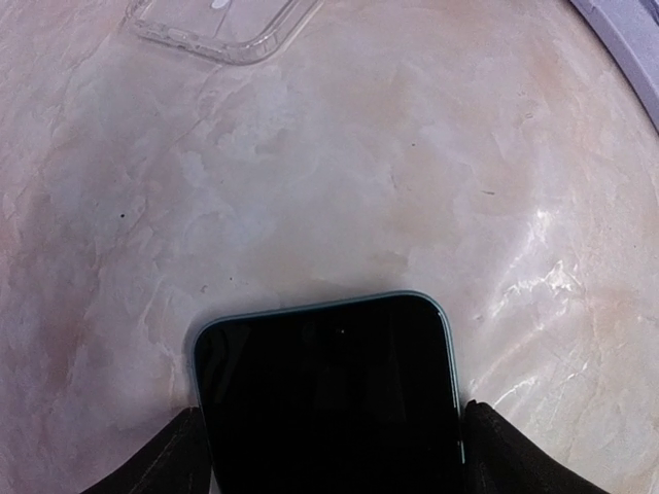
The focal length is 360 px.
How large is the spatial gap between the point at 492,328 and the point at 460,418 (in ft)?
0.093

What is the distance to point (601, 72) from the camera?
117 mm

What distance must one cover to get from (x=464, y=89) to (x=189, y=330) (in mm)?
121

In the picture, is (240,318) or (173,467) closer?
(173,467)

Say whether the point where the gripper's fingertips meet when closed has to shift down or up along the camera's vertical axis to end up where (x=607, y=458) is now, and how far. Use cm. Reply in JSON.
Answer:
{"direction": "down", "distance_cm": 2.8}

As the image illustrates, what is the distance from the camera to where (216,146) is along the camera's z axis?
0.111m

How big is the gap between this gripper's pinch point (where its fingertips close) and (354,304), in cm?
3.6

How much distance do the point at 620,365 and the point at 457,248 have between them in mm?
79

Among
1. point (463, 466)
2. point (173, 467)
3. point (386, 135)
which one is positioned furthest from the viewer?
point (386, 135)

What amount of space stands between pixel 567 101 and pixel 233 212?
0.132 metres

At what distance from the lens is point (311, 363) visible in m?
0.094

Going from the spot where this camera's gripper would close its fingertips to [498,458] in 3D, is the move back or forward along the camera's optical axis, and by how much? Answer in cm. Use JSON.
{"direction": "back", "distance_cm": 2.6}

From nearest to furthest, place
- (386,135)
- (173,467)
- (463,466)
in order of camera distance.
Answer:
(173,467)
(463,466)
(386,135)

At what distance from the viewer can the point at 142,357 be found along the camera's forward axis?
0.329 ft

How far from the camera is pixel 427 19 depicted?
0.393ft

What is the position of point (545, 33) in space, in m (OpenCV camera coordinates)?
(0.093, -0.093, 0.120)

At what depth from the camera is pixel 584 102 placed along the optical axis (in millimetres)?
114

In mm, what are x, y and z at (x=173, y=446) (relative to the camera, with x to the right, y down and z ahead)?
(-37, 47, 72)

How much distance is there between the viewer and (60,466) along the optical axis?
9.3 cm

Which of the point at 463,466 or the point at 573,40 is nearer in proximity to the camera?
the point at 463,466

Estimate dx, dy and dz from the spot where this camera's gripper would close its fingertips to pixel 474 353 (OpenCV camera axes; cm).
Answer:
(4.1, -1.9, 0.5)

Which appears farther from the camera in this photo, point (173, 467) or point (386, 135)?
point (386, 135)

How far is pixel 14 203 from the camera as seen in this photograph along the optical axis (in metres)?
0.110

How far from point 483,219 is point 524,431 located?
0.070 meters

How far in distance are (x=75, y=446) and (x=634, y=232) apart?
222 millimetres

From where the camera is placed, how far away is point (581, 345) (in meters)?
0.099

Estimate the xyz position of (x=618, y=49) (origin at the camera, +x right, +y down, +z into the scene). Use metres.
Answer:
(0.132, -0.091, 0.112)
